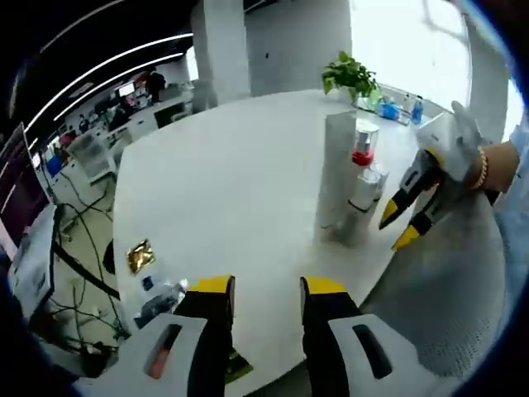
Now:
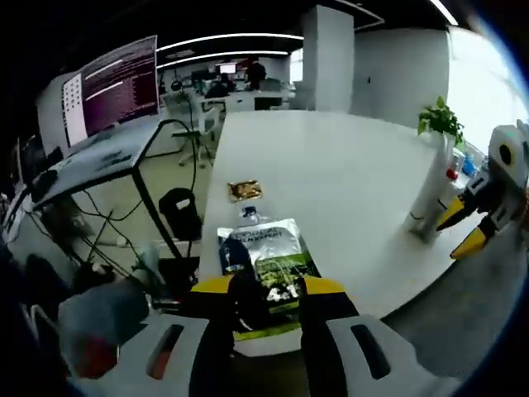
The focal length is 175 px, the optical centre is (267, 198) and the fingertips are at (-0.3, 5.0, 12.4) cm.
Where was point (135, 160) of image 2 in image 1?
[49, 280]
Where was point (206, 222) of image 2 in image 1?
[121, 305]
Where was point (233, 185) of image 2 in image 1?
[130, 254]
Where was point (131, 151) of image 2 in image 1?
[44, 268]
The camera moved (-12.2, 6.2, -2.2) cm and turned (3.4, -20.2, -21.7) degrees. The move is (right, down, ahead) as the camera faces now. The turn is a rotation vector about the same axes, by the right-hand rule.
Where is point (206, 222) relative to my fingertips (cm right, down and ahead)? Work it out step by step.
Same point in image 1: (121, 305)
Lens distortion: too large to triangulate
Depth ≈ 26.9 cm
Right of the camera ≈ -10.0 cm
Down from the camera ≈ 4.0 cm
Offset = (right, down, depth) - fingertips = (-10.0, 4.0, 26.9) - (-0.3, 5.0, 12.4) = (-9.7, -1.0, 14.5) cm
Would the fingertips close on that exact spot? no
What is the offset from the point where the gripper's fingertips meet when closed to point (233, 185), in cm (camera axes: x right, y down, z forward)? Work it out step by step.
Same point in image 1: (130, 254)
Lens distortion: too large to triangulate
Depth ≈ 35.0 cm
Right of the camera ≈ -7.0 cm
Down from the camera ≈ -2.5 cm
Offset = (right, down, depth) - fingertips = (-7.0, -2.5, 35.0) - (-0.3, 5.0, 12.4) = (-6.7, -7.5, 22.6) cm
Would the fingertips close on that exact spot? no
